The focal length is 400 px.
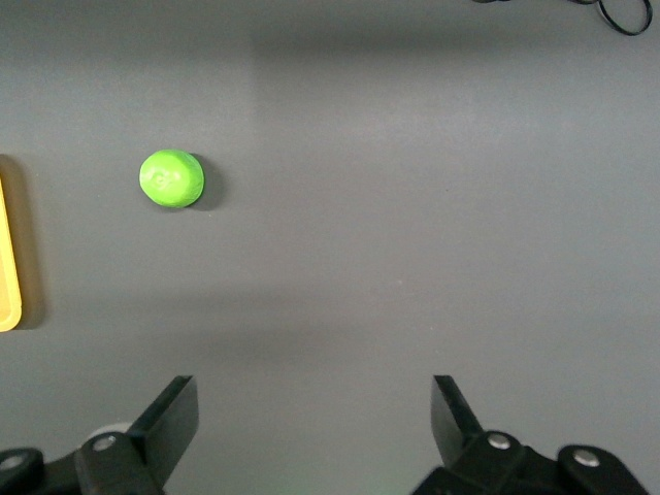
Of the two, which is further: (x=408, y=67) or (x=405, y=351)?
(x=405, y=351)

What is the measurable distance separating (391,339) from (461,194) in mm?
236

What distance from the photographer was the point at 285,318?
59.9 cm

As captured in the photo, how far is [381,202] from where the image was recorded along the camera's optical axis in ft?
1.847

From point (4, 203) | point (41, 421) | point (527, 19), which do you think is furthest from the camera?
point (41, 421)

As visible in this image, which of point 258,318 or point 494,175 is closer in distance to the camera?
point 494,175

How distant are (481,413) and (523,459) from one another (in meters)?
0.586

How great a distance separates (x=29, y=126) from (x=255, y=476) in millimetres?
633

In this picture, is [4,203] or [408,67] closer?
[408,67]

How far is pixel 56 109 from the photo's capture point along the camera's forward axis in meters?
0.555

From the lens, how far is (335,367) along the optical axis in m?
0.611

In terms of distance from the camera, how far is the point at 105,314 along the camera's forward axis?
1.993 ft

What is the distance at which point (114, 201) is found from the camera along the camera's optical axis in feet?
1.889

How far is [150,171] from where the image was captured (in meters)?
0.505

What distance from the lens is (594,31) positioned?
20.25 inches

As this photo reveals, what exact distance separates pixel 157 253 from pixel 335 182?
0.283 m

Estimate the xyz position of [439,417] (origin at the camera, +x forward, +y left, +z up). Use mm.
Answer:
(137, -37, -58)

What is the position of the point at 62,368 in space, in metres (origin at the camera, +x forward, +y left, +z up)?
(0.626, 0.428, -0.190)

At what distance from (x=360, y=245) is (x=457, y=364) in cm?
23.5

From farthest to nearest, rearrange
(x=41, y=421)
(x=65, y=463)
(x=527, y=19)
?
1. (x=41, y=421)
2. (x=527, y=19)
3. (x=65, y=463)

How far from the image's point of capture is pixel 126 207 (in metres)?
0.577

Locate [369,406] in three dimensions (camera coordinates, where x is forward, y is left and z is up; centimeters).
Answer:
(62.1, -5.8, -24.6)
